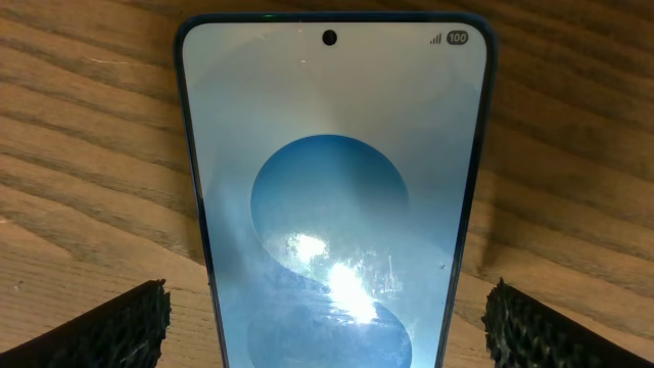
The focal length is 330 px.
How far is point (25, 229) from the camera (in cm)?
11.1
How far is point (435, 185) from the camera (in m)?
0.089
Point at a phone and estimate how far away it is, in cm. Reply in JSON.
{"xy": [334, 100], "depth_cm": 8.2}
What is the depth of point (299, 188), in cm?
9.1
